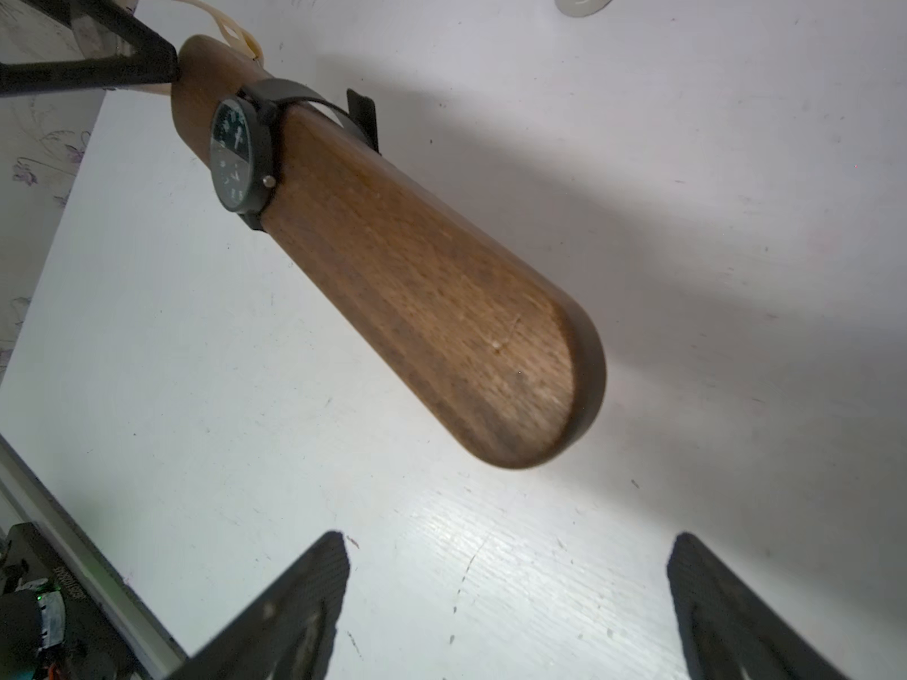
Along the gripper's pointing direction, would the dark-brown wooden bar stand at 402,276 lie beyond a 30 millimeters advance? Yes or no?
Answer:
yes
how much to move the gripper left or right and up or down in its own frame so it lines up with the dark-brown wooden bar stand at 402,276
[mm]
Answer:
left: 31, up: 51
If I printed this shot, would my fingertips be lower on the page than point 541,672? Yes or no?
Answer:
no
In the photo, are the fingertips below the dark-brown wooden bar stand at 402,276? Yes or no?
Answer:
yes
